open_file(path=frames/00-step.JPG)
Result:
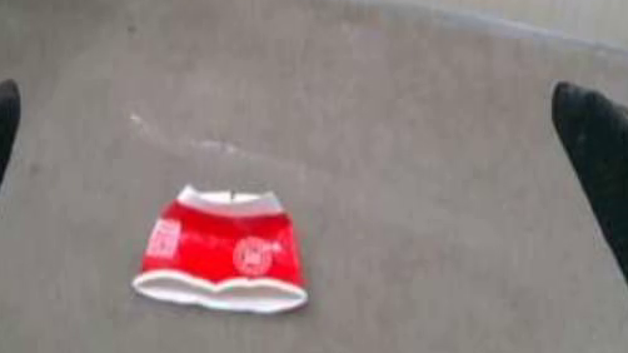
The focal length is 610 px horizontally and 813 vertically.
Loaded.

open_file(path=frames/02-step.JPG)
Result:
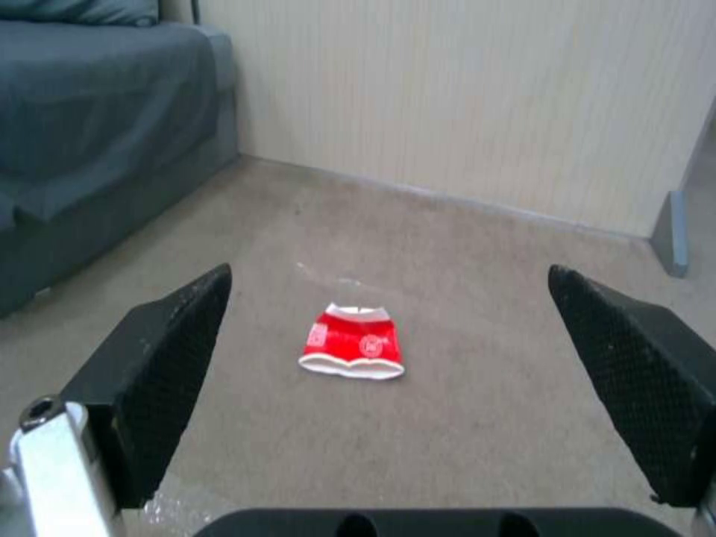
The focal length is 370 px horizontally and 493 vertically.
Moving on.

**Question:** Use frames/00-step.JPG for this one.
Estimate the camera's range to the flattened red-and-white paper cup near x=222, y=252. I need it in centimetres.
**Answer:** 62.3cm

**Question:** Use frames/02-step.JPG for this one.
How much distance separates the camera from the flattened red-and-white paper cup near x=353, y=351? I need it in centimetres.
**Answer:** 60.3cm

